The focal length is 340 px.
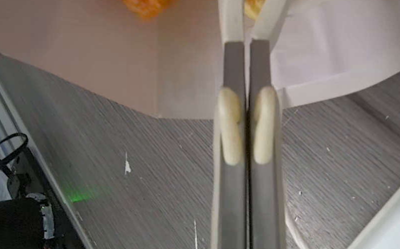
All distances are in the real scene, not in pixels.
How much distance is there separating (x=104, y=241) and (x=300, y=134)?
0.807 ft

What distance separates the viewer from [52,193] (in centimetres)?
42.9

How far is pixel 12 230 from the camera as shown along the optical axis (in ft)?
1.279

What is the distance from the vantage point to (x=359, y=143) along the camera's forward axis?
0.189 metres

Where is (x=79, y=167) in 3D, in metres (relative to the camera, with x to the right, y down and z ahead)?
(-0.130, 0.046, 0.398)

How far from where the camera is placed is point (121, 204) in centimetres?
34.7

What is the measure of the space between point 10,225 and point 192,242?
0.729 ft

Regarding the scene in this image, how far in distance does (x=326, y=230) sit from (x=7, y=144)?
1.526 feet

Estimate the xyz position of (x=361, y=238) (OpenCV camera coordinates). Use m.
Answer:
(0.093, 0.061, 0.178)

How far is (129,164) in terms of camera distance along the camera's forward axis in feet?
1.110

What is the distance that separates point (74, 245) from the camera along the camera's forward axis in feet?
1.265

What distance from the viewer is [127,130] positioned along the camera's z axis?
342 mm

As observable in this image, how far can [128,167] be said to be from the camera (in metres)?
0.340

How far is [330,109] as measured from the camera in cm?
20.1

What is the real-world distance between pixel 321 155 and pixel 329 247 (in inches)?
2.16

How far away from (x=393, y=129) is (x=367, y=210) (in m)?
0.047

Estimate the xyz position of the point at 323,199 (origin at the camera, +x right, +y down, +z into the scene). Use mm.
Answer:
(79, 46, 203)
